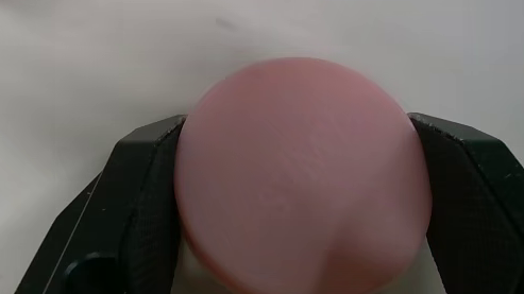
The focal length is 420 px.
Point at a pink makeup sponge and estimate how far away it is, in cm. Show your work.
Pixel: (303, 184)
Endpoints: (180, 211), (423, 160)
Apparent span = sqrt((423 - 180)^2 + (211 - 160)^2) = 248 px
Real span ≈ 4.8 cm
Depth = focal length * real span / apparent span = 420 * 4.8 / 248 = 8.1 cm
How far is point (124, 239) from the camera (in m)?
0.06
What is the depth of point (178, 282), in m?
0.09
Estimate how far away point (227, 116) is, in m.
0.09
